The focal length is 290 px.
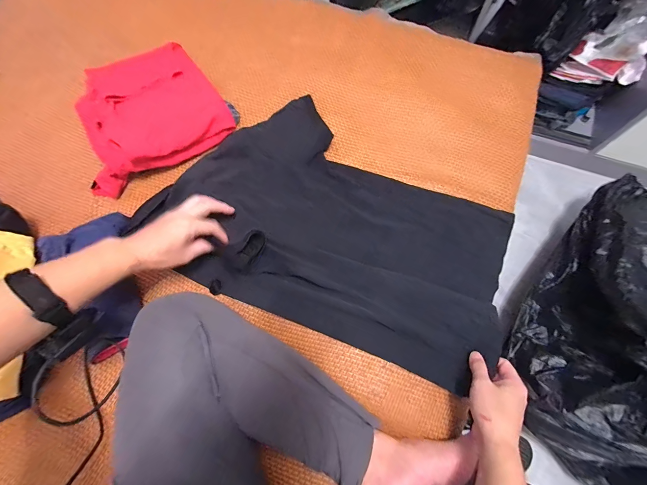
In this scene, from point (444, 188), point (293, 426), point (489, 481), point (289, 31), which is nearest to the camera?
point (489, 481)

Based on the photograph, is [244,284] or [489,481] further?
[244,284]

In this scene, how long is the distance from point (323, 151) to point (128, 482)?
573 mm

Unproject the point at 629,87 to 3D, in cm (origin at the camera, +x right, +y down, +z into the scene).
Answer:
(98.6, -49.8, 92.1)

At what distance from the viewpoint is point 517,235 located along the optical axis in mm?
1083

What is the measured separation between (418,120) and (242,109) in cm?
37.8

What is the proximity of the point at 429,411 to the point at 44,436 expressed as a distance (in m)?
0.633

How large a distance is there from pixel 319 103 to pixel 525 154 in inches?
17.42

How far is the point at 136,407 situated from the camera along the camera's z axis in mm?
368

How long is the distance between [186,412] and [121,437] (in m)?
0.091

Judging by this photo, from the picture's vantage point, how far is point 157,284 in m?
0.506

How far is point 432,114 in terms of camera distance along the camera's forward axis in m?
0.607

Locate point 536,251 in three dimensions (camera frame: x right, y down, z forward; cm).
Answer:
(73.2, 3.1, 98.1)

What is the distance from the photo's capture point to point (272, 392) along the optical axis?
1.353 feet

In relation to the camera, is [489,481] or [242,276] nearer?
[489,481]

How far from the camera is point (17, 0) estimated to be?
78.0 cm

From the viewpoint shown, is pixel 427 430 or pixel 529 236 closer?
pixel 427 430

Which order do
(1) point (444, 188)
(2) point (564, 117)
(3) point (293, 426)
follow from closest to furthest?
(3) point (293, 426) < (1) point (444, 188) < (2) point (564, 117)

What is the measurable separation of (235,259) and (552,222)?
110.0 centimetres

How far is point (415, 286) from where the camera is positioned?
0.517m

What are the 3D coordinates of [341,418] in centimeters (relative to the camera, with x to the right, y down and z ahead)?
(2.8, 26.9, 43.8)

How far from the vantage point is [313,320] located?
0.499 m

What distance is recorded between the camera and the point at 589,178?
0.982 m
